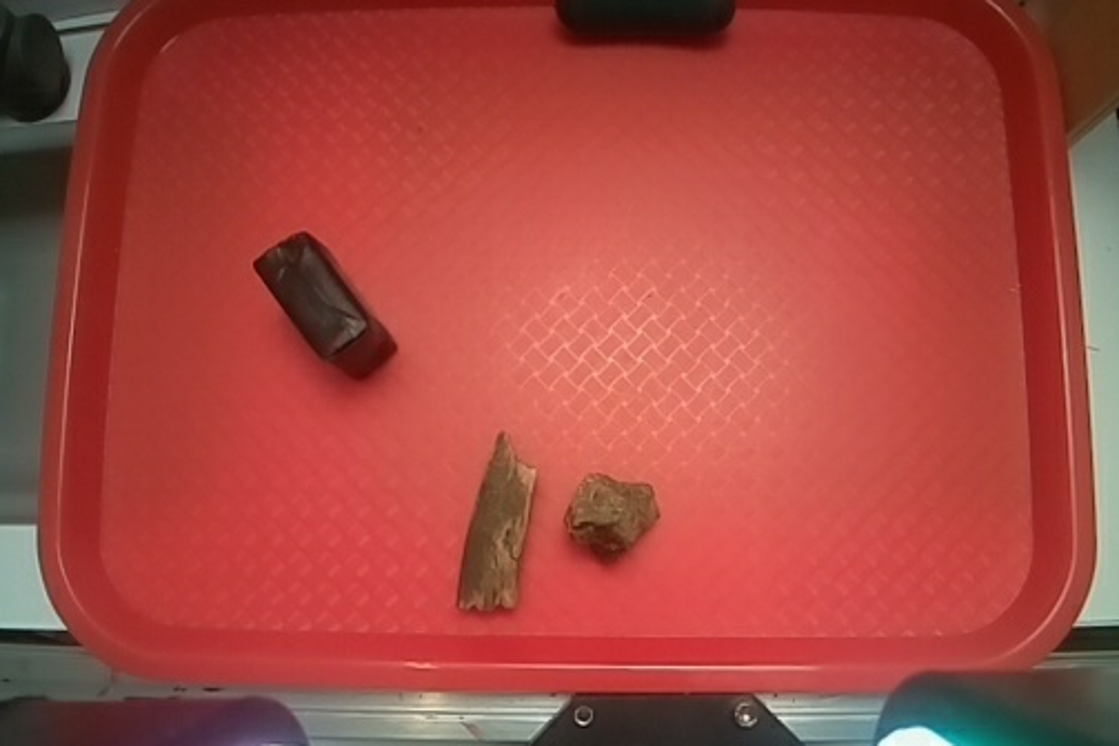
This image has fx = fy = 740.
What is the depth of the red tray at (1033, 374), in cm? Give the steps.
Real span ≈ 42.7 cm
Edge pixels: (53, 318), (1079, 325)
Apparent span = sqrt((1079 - 53)^2 + (325 - 318)^2) = 1026 px
Distance from the camera = focal length * real span / apparent span = 740 * 42.7 / 1026 = 30.8 cm
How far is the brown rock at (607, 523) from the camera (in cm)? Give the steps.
Real span ≈ 3.3 cm
Edge pixels: (593, 553), (628, 481)
Apparent span = sqrt((628 - 593)^2 + (553 - 481)^2) = 80 px
Distance from the camera = focal length * real span / apparent span = 740 * 3.3 / 80 = 30.5 cm
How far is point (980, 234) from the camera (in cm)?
31.0
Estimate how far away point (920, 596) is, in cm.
29.7
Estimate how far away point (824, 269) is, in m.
0.309
